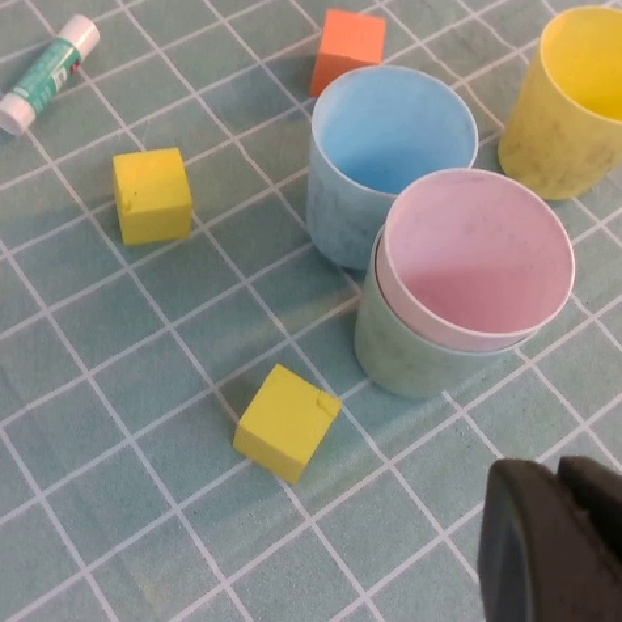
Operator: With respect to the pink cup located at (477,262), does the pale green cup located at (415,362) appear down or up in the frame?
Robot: down
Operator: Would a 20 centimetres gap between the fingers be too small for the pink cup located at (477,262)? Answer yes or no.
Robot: no
